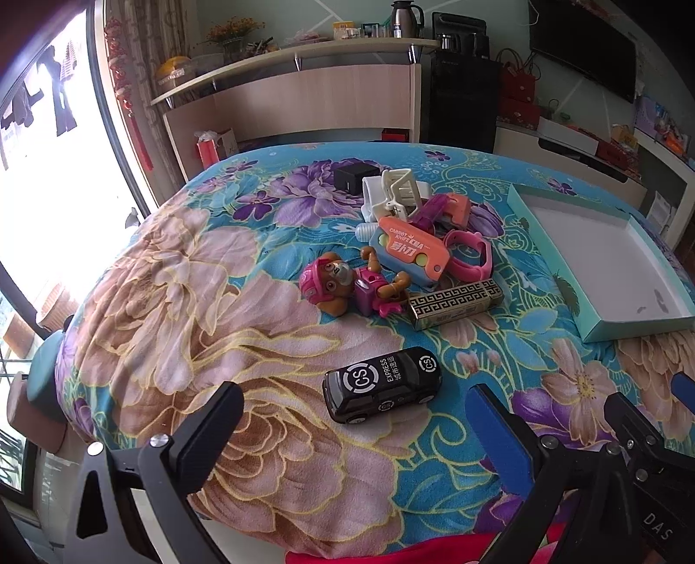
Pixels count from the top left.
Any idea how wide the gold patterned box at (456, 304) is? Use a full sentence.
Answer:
The breadth of the gold patterned box at (456, 304) is about 2.4 cm.
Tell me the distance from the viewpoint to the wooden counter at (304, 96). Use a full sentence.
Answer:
The wooden counter at (304, 96) lies at roughly 112.9 cm from the camera.
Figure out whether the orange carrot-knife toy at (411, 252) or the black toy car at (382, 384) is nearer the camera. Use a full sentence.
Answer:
The nearer to the camera, of the black toy car at (382, 384) and the orange carrot-knife toy at (411, 252), is the black toy car.
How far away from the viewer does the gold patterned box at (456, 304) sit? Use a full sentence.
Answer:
Looking through the camera, the gold patterned box at (456, 304) is about 18.3 cm away.
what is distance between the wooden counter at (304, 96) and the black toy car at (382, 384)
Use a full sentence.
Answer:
The distance of the wooden counter at (304, 96) from the black toy car at (382, 384) is about 159.3 cm.
